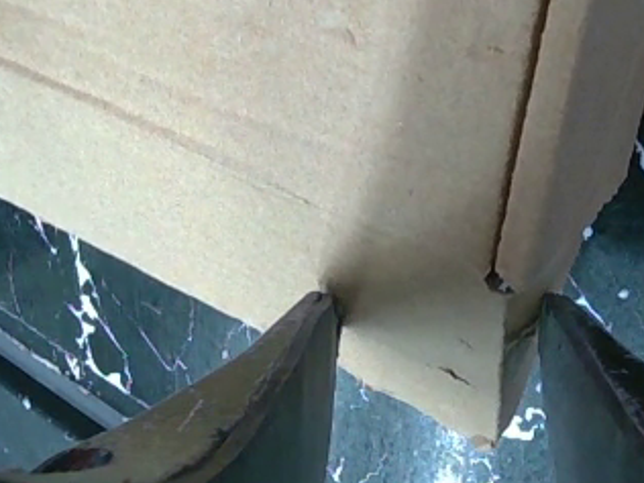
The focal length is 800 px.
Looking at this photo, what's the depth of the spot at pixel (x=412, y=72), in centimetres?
11.0 centimetres
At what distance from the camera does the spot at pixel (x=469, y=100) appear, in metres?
0.106 metres
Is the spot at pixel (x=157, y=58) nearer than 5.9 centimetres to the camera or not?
no
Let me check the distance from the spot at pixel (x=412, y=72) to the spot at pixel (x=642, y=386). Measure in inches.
2.0 inches
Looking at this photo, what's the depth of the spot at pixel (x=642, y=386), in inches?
3.6 inches
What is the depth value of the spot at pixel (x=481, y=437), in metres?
0.151 metres
